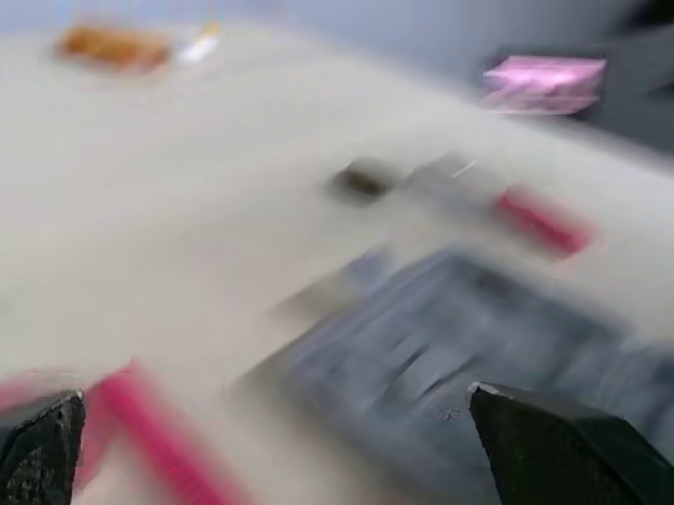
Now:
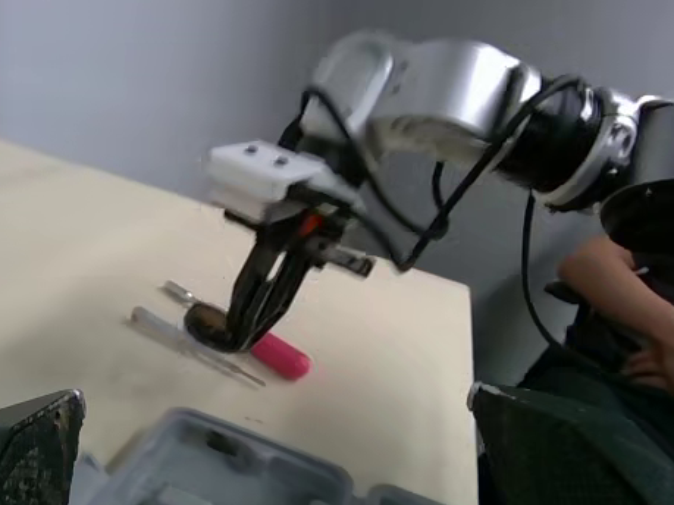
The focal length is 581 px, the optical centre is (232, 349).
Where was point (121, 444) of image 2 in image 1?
[399, 266]
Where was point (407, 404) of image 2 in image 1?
out of view
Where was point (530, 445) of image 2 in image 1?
on the gripper
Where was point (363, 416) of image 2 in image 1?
[644, 297]
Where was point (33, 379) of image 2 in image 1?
[322, 208]
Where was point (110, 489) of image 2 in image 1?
[394, 289]
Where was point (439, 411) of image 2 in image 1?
out of view
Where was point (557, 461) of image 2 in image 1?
on the gripper
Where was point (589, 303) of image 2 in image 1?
out of view
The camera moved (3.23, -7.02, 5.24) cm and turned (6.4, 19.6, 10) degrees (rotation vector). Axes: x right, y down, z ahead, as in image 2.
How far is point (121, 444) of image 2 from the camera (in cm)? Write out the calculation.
Match in image 1: (399, 266)
Lens distortion: small
Without the rotation = (399, 266) rotated by (-6.4, -19.6, -10) degrees = (185, 324)
Parallax in y = 324 - 444 = -120 px
Pixels from centre = 324 - 349 = -25 px
Depth = (focal length · move down - pixels from centre · move ahead) / parallax = (581 · (-7.02) - (-25) · 5.24) / (-120) = (-4078.62 - (-131)) / (-120) = -3947.62 / (-120) = 32.9 cm
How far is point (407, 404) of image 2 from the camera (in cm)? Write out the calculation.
Match in image 1: out of view, so can't triangulate
Estimated depth ≈ 43.8 cm
